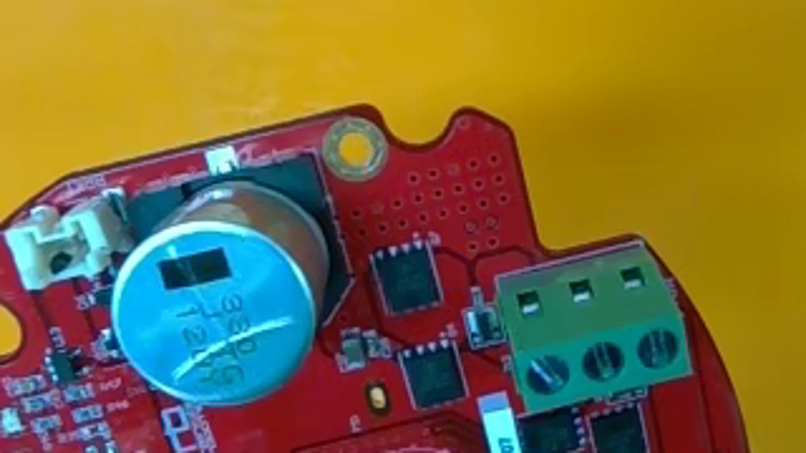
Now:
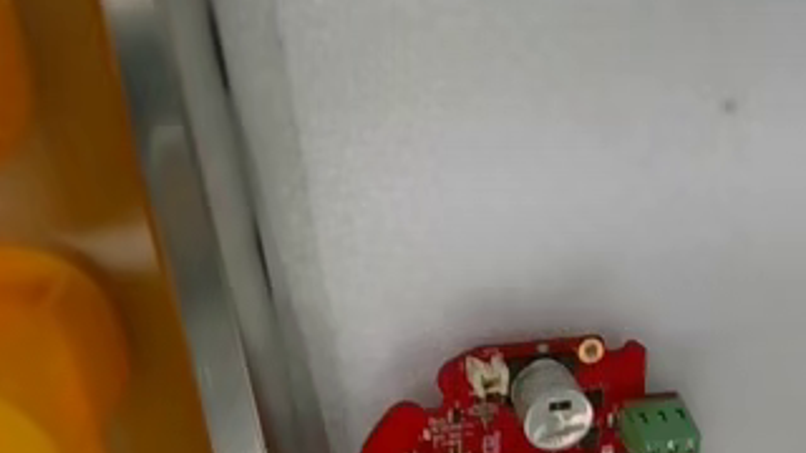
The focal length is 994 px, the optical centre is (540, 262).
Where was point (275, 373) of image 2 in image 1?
out of view
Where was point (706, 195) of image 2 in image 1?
out of view
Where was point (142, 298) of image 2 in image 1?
out of view
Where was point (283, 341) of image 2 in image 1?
out of view
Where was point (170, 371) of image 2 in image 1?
out of view
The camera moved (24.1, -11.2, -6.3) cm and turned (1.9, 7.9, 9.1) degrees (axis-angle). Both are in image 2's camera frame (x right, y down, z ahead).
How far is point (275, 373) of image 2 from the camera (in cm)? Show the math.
In image 1: out of view, so can't triangulate
Depth ≈ 22.3 cm
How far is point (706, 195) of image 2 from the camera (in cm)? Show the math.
In image 1: out of view, so can't triangulate
Depth ≈ 23.2 cm
